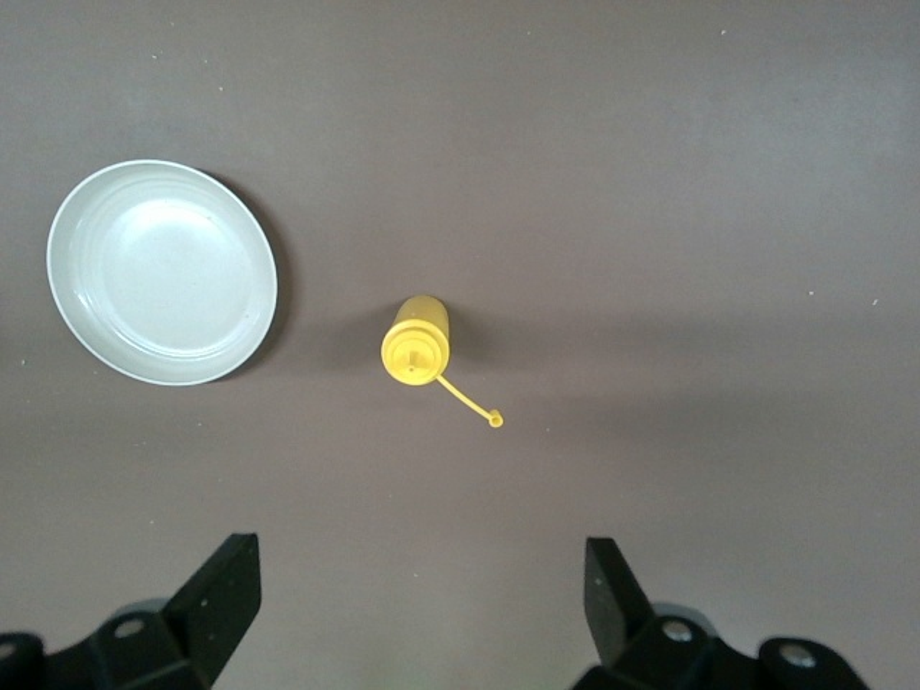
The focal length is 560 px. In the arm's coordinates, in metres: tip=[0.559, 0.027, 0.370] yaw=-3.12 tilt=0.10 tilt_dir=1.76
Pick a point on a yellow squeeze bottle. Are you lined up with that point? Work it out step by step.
Yellow squeeze bottle: pixel (417, 341)
Going straight down, the gripper lands at: (439, 365)
Offset right in the picture ≈ -0.015 m
Offset up in the picture ≈ 0.017 m
Picture right, in the arm's axes = (cos(yaw), sin(yaw)) = (cos(-3.12), sin(-3.12)) = (-1.000, -0.022)
Picture up, in the arm's axes = (-sin(yaw), cos(yaw)) = (0.022, -1.000)
Move = offset right × picture right + offset up × picture up = -0.015 × (-1.000, -0.022) + 0.017 × (0.022, -1.000) = (0.015, -0.017) m
New position = tip + move = (0.559, 0.027) + (0.015, -0.017) = (0.574, 0.010) m
Distance to move = √(0.015² + (-0.017)²) = 0.023 m
Lined up (within 0.02 m)? 0.023 ≥ 0.02, so no
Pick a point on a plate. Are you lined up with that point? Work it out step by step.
Plate: pixel (164, 279)
Going straight down, the gripper lands at: (439, 365)
Offset right in the picture ≈ -0.252 m
Offset up in the picture ≈ 0.050 m
Picture right, in the arm's axes = (cos(yaw), sin(yaw)) = (cos(-3.12), sin(-3.12)) = (-1.000, -0.022)
Picture up, in the arm's axes = (-sin(yaw), cos(yaw)) = (0.022, -1.000)
Move = offset right × picture right + offset up × picture up = -0.252 × (-1.000, -0.022) + 0.050 × (0.022, -1.000) = (0.253, -0.044) m
New position = tip + move = (0.559, 0.027) + (0.253, -0.044) = (0.812, -0.017) m
Distance to move = √(0.253² + (-0.044)²) = 0.257 m
Lined up (within 0.02 m)? 0.257 ≥ 0.02, so no
